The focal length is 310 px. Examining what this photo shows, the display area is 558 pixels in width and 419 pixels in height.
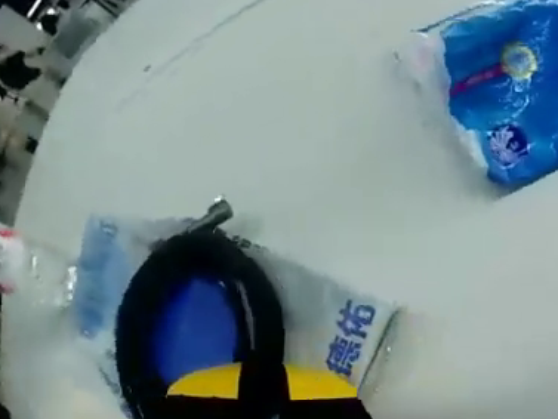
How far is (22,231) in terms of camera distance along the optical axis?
1.492 ft

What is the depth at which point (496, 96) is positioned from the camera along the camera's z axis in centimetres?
10.6

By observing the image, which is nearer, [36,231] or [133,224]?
[133,224]

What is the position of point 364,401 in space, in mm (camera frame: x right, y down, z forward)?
(35, 74, 102)

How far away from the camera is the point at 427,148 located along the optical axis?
0.422 ft

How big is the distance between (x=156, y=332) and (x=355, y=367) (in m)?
0.108

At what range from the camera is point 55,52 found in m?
2.091

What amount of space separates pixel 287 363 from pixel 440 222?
0.084 m

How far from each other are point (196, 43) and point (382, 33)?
0.691ft

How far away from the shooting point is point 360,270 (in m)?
0.126

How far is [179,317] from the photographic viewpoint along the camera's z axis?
149mm

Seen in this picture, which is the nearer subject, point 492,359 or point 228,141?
point 492,359

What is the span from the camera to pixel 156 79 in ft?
1.025

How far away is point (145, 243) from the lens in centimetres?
18.7

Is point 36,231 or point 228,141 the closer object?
point 228,141

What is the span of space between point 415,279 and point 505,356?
1.93 inches

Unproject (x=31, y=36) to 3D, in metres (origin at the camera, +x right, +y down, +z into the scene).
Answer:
(-3.146, -2.347, 2.648)
